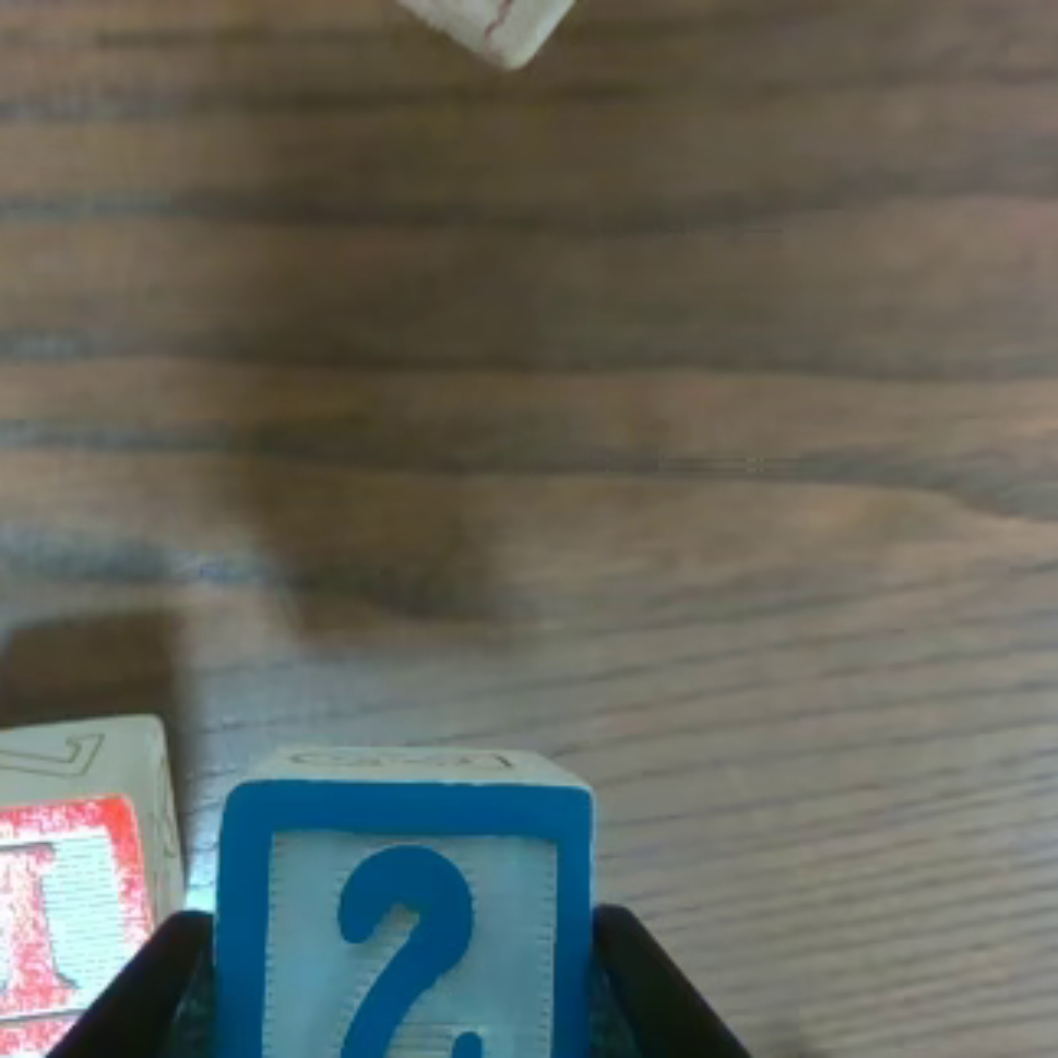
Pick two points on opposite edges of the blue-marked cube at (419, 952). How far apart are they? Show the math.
Real size: about 2.8 cm
Opposite edges: (216, 948), (586, 956)
Apparent size = sqrt((586 - 216)^2 + (956 - 948)^2) = 370 px
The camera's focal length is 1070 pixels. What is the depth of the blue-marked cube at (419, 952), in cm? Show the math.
Distance = focal length * real size / apparent size = 1070 * 2.8 / 370 = 8.1 cm
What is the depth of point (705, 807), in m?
0.158
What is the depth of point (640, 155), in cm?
14.0
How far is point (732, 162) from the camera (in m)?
0.141
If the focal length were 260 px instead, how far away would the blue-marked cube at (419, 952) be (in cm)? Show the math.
Distance = focal length * real size / apparent size = 260 * 2.8 / 370 = 2.0 cm
